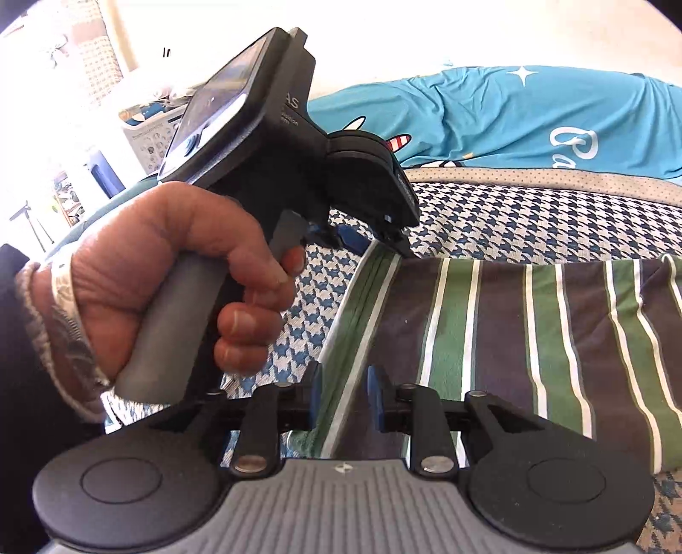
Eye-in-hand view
Operator: How far is it from the spot at pixel (117, 127) over to the houndstooth bed cover at pixel (532, 225), in millimeters? Roughly is fine.
Robot: Looks like 684 mm.
Operator: What's the difference between how far the spot at pixel (352, 108) is and how far the spot at pixel (429, 412) is from the camera, in millimeters? Roughly is fine.
Robot: The spot at pixel (352, 108) sits 412 mm further back.
Operator: How much farther into the scene does the spot at pixel (460, 74) lie than the houndstooth bed cover at pixel (532, 225), in millimeters? Roughly is fine.
Robot: 79 mm.
Operator: Compare the depth of the spot at pixel (117, 127) and the spot at pixel (454, 515). Which is farther?
Robot: It's the spot at pixel (117, 127).
